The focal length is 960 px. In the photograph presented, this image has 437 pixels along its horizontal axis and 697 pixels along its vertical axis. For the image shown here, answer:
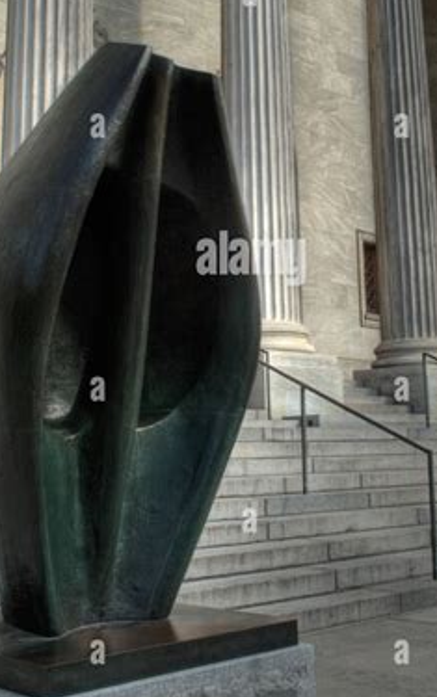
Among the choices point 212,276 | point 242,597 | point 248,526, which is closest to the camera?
point 212,276

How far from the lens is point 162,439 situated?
3669 millimetres

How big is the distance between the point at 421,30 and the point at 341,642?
13588mm

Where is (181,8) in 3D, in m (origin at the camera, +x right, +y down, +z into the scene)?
(-0.66, -6.04, 16.82)

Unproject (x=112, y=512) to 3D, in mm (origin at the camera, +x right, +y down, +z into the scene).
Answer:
(-360, 556, 3322)

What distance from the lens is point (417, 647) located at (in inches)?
203

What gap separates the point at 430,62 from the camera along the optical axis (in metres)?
20.6

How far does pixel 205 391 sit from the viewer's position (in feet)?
12.2

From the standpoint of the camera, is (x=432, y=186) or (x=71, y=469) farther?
(x=432, y=186)

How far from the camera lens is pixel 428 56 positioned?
67.7 feet

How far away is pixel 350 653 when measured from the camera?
16.6ft

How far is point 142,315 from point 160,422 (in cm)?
51

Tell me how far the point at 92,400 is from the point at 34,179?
2.57 feet

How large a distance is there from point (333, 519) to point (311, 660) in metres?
4.49

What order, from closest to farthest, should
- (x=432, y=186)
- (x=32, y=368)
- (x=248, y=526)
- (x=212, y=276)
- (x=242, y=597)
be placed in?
(x=32, y=368) → (x=212, y=276) → (x=242, y=597) → (x=248, y=526) → (x=432, y=186)

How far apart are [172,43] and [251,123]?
4.14 m

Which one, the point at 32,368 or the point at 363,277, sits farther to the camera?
the point at 363,277

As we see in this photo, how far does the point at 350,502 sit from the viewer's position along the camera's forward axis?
27.7ft

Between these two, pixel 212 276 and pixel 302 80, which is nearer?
pixel 212 276

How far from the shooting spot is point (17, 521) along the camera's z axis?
10.6 ft

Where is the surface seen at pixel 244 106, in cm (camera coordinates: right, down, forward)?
(37, -339, 1333)

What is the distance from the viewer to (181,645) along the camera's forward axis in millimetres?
3090

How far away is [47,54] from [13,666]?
9264mm
